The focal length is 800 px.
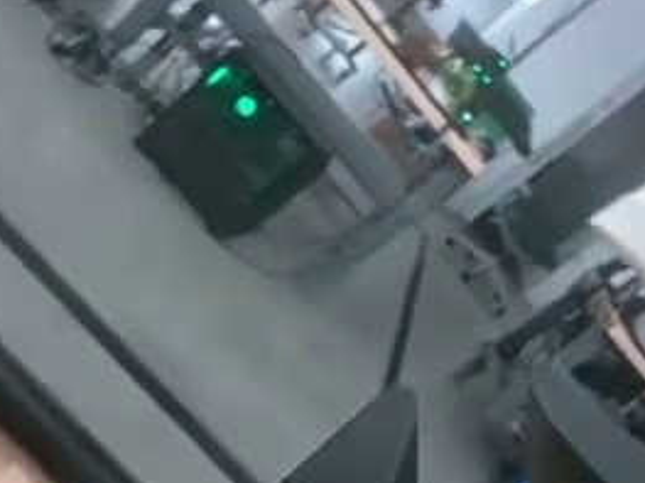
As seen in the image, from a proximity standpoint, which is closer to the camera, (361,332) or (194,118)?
(194,118)

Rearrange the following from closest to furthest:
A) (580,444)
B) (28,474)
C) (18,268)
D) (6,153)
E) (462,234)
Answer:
(580,444) < (28,474) < (18,268) < (6,153) < (462,234)

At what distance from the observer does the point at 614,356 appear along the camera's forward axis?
3.222m

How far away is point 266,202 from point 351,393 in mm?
749

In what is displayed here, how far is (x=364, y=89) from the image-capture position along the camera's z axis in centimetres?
321.1

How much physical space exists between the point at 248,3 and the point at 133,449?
5.550 ft

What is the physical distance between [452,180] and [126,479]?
2.757m

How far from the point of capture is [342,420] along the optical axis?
8.754ft

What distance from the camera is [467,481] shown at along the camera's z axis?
322.8 centimetres

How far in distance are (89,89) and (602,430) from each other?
111.98 inches

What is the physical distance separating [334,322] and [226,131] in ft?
2.902

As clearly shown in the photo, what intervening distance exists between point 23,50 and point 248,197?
0.825 meters

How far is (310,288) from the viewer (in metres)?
3.190

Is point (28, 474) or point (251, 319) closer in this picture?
point (28, 474)

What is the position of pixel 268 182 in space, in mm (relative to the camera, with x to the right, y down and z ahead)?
(-175, -197, 2756)

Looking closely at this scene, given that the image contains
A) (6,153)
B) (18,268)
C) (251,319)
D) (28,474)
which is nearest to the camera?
(28,474)

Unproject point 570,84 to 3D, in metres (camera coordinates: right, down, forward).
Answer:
(1.165, -0.733, 3.663)

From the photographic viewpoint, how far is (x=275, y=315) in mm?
2768

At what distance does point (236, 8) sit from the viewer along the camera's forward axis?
112.70 inches

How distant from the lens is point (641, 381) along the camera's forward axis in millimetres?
3203

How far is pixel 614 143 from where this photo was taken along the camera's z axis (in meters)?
3.894

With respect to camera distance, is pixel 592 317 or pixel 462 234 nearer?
pixel 592 317

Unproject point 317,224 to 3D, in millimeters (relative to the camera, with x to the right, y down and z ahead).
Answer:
(-10, -67, 3318)
